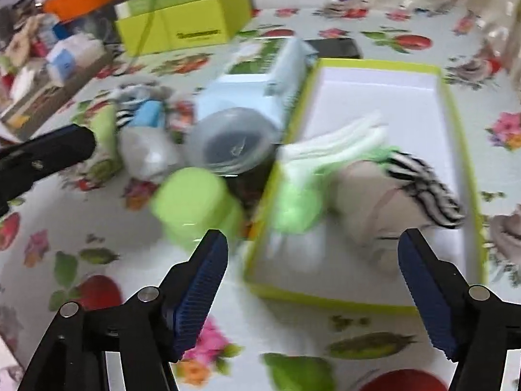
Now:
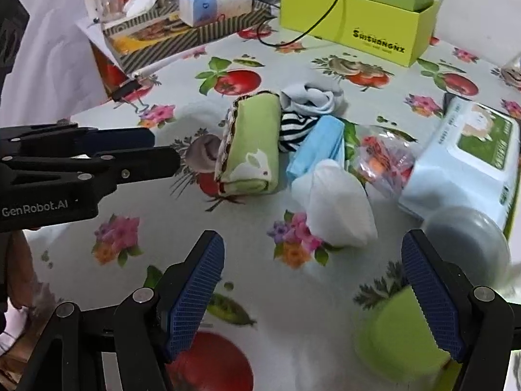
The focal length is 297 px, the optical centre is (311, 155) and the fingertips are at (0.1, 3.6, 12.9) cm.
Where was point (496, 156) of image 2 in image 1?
[262, 66]
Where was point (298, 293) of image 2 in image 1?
[141, 224]
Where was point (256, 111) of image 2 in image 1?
[99, 120]
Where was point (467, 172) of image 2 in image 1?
[235, 87]
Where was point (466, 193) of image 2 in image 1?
[234, 101]
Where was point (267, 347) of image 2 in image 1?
[130, 270]
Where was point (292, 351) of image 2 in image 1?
[145, 264]
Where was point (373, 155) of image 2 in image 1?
[182, 113]
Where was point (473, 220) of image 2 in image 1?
[225, 114]
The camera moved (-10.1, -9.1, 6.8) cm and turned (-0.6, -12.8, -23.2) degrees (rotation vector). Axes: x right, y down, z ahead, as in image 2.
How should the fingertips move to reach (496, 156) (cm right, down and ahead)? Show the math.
In image 1: (262, 66)
Lens distortion: too large to triangulate
Depth by eye ≈ 21.1 cm
Right of the camera ≈ 15.3 cm
Down from the camera ≈ 0.1 cm
From the fingertips = (right, down, depth) - fingertips = (15.3, 0.1, 21.1) - (0.1, 3.6, 12.9) = (15.2, -3.5, 8.2) cm
Would closing now pinch that exact spot? no
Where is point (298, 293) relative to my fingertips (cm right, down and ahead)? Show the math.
In image 1: (141, 224)
Lens distortion: too large to triangulate
Depth by eye ≈ 19.3 cm
Right of the camera ≈ -0.9 cm
Down from the camera ≈ 9.7 cm
From the fingertips = (right, down, depth) - fingertips = (-0.9, 9.7, 19.3) - (0.1, 3.6, 12.9) = (-1.0, 6.1, 6.4) cm
Would closing now pinch that exact spot? no
